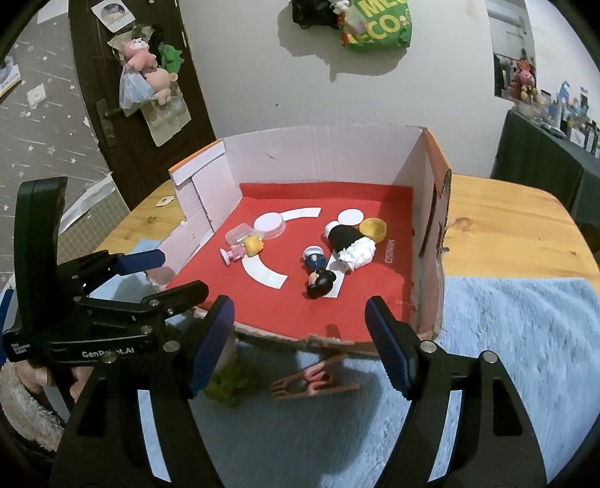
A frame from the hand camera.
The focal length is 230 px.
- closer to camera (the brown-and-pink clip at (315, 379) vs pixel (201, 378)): Pixel (201, 378)
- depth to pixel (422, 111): 92.7 centimetres
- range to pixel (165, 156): 112.9 centimetres
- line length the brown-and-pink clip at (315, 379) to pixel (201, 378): 10.2 centimetres
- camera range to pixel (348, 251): 21.1 centimetres
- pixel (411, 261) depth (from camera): 20.8 centimetres
